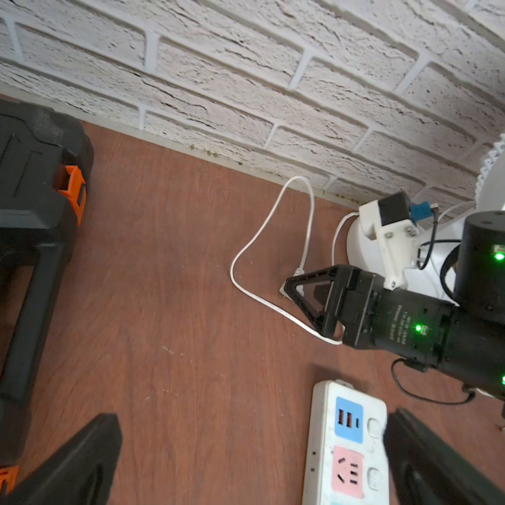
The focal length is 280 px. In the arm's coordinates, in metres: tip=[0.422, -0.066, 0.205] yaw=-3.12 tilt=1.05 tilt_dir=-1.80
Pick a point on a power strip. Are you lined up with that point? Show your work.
Power strip: at (346, 477)
Spot straight below the gripper: (171, 425)
Gap right in the image ~ 0.161 m
Gap up in the image ~ -0.040 m
Image right, in the arm's axes = (cos(yaw), sin(yaw)) = (cos(-3.12), sin(-3.12)) = (-1.000, -0.022)
Image up, in the arm's axes = (-sin(yaw), cos(yaw)) = (0.022, -1.000)
Move = gap right * image right + gap up * image up = 0.161 * (-1.000, -0.022) + (-0.040) * (0.022, -1.000) = (-0.162, 0.036) m
New position = tip + move = (0.422, -0.066) + (-0.162, 0.036) = (0.260, -0.030) m
Length of the move = sqrt((-0.162)**2 + 0.036**2) = 0.166 m
Lined up (within 0.02 m)? 0.166 >= 0.02, so no
